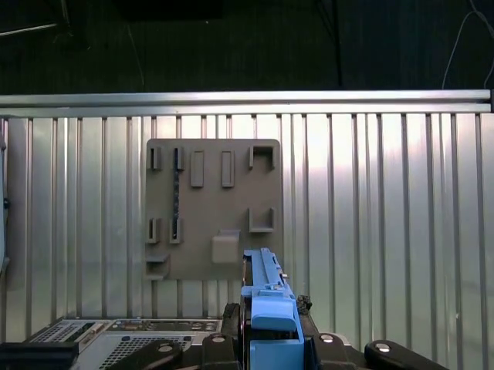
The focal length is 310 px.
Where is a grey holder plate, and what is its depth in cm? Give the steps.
Pixel: (213, 190)
Endpoints: (213, 139), (213, 278)
Size in the image = 278 − 139 = 139 px
True size ≈ 21.4 cm
Distance from the camera = focal length × true size ÷ size in the image = 310 × 21.4 ÷ 139 = 47.7 cm
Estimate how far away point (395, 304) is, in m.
0.475
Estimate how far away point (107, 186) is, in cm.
47.9
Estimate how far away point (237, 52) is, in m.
1.314
